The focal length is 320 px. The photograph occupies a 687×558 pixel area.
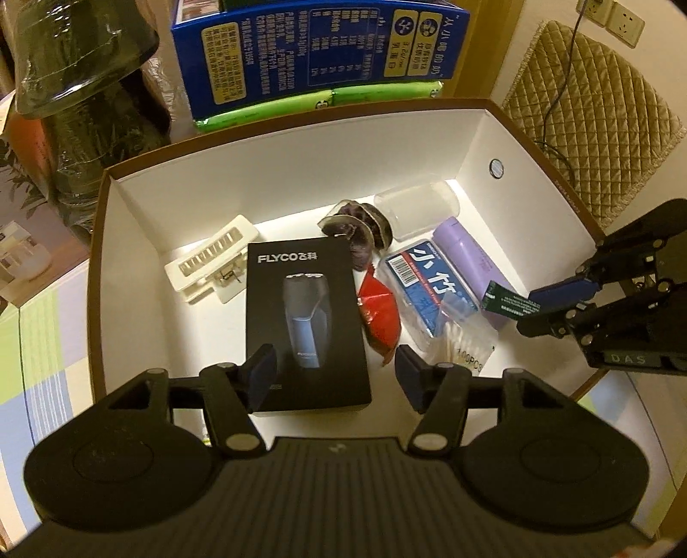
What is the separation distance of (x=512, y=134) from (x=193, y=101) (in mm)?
279

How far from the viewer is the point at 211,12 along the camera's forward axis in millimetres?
167

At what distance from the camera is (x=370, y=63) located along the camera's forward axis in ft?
0.821

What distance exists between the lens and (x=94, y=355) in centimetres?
12.2

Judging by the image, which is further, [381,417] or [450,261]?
[450,261]

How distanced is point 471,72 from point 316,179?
65.7cm

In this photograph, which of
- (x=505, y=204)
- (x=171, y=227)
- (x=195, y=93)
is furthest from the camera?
(x=505, y=204)

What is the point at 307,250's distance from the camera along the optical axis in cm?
23.6

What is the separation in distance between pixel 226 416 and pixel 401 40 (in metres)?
0.314

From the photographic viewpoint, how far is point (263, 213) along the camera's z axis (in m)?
0.285

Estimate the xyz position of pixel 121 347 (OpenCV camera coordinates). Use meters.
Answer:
(-0.123, 0.042, 0.150)

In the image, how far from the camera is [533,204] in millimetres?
244

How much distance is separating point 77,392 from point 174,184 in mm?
207

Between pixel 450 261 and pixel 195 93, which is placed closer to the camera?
pixel 195 93

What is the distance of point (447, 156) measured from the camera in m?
0.302

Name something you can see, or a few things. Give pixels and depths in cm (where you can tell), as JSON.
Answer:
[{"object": "black FLYCO shaver box", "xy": [307, 318], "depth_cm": 21.1}, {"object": "purple bottle", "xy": [468, 258], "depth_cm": 27.3}, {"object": "blue carton", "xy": [318, 52], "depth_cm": 22.4}, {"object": "white clip", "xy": [215, 262], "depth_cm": 24.5}, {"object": "red packet", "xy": [380, 313], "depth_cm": 22.1}, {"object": "quilted cushion", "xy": [601, 116]}]

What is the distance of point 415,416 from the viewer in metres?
0.223

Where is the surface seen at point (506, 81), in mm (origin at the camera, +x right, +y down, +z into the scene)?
(463, -524, 669)
